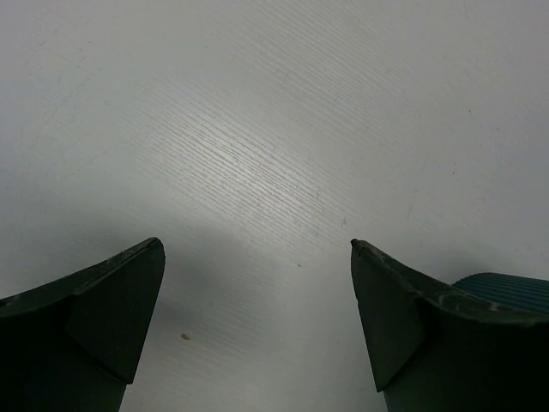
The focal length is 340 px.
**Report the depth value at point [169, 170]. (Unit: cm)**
24.0

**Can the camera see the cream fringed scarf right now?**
No

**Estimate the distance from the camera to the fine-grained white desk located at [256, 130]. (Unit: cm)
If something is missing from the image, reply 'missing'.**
25.6

